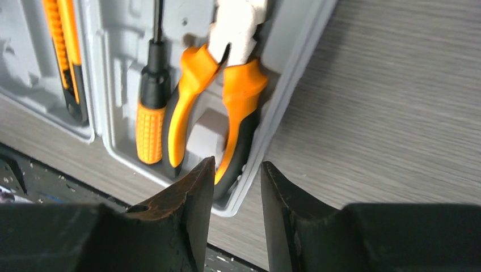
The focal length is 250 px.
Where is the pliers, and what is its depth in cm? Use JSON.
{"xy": [241, 13], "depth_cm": 11.3}
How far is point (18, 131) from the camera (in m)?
0.296
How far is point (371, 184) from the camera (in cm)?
15.3
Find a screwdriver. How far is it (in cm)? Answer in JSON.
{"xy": [154, 92], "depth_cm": 15.3}
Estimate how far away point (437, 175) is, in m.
0.135
